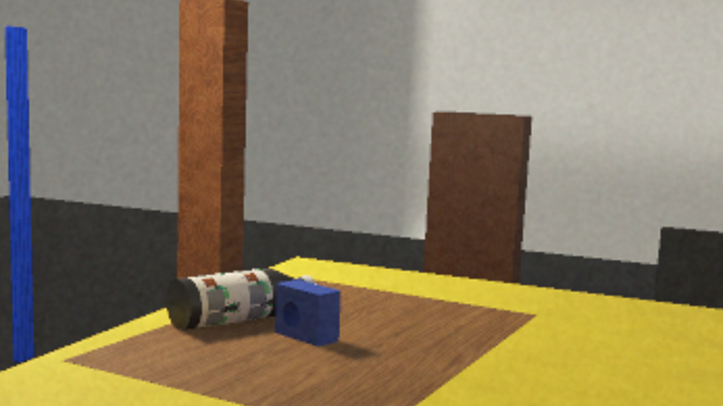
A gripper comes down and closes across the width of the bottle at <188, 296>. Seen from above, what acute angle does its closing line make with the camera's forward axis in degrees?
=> 39
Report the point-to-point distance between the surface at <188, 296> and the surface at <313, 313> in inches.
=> 5.8
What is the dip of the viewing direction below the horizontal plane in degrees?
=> 8
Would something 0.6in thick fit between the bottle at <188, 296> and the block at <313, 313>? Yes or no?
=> yes
